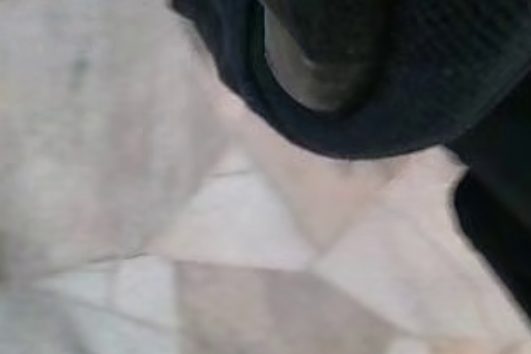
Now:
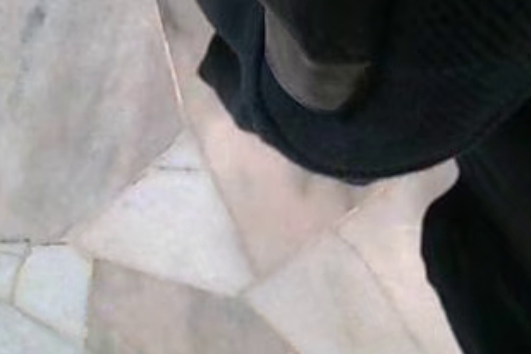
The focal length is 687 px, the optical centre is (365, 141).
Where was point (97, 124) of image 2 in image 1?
[153, 149]
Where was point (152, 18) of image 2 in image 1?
[183, 48]
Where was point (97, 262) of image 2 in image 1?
[177, 263]
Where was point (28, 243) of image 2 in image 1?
[115, 259]
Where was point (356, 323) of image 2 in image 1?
[414, 273]
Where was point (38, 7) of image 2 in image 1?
[80, 58]
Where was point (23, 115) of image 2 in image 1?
[86, 153]
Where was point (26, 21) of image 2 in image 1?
[72, 73]
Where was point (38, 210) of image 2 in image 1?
[117, 229]
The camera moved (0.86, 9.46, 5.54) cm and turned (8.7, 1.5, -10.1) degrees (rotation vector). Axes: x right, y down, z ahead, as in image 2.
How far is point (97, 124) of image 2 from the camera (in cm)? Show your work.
Match in image 1: (153, 149)
Lens distortion: small
With the camera's turn undone = (153, 149) rotated by (-8.7, -1.5, 10.1) degrees = (124, 214)
Shift in y = 214 - 124 = 90 px
Pixels from centre = 214 - 141 = 73 px
Depth = (focal length * move down - pixels from centre * move ahead) / shift = (687 * 9.46 - 73 * 5.54) / 90 = (6499.02 - 404.42) / 90 = 6094.6 / 90 = 67.7 cm
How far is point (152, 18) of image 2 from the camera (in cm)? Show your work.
Match in image 1: (183, 48)
Lens distortion: small
With the camera's turn undone = (183, 48) rotated by (-8.7, -1.5, 10.1) degrees = (176, 120)
Shift in y = 120 - 18 = 102 px
Pixels from centre = 120 - 141 = -21 px
Depth = (focal length * move down - pixels from centre * move ahead) / shift = (687 * 9.46 - (-21) * 5.54) / 102 = (6499.02 - (-116.34)) / 102 = 6615.36 / 102 = 64.9 cm
